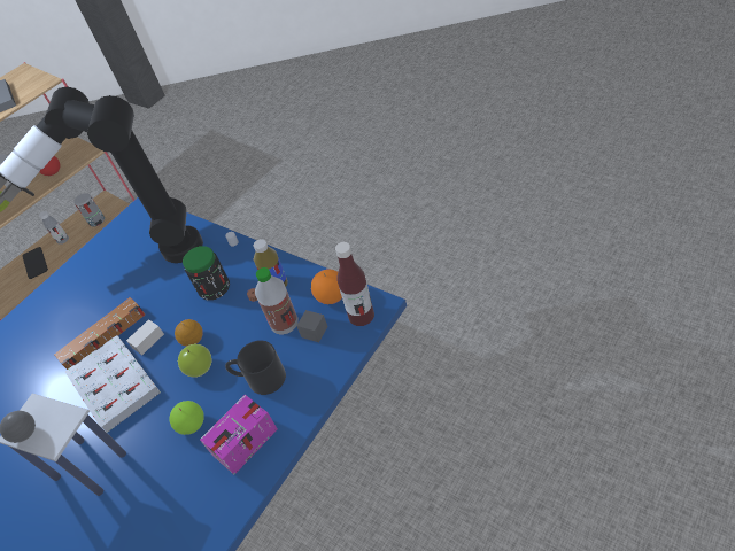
(1) Please identify which of pixel column 137, row 400 and pixel column 38, row 255 is nearest the camera. Tell me briefly.
Solution: pixel column 137, row 400
(2) The mug at column 256, row 362 — depth, in centimetres? Tell me briefly.
Solution: 139 cm or so.
(3) Compute the depth of the jar at column 206, row 272 in camera coordinates. Report lengths in centimetres. Tell me briefly.
Solution: About 148 cm from the camera.
(4) Give me the range from the camera to pixel column 457, row 270. Report lengths in centimetres. Tell me briefly.
Solution: Depth: 244 cm.
(5) what is distance between the jar at column 206, row 272 and the block at column 145, row 336
Report lengths in centimetres. Tell me briefly.
Solution: About 20 cm.
